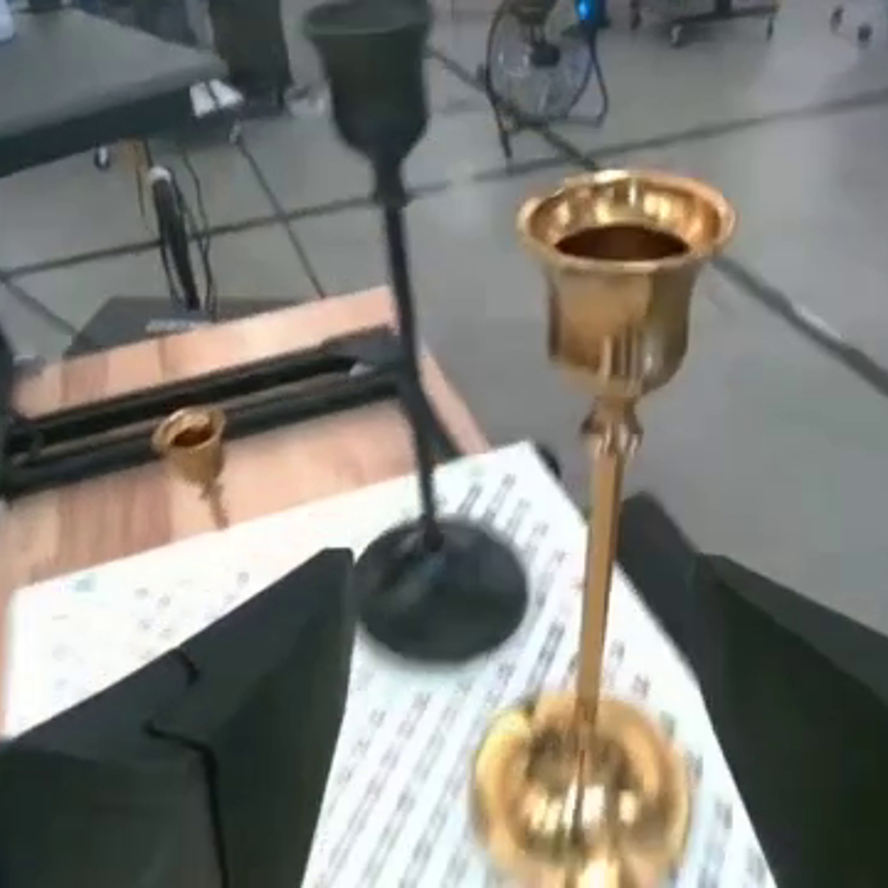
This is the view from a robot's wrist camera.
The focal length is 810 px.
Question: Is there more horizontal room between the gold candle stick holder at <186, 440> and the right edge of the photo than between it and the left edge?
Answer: yes

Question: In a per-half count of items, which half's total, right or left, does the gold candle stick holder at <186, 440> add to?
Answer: left

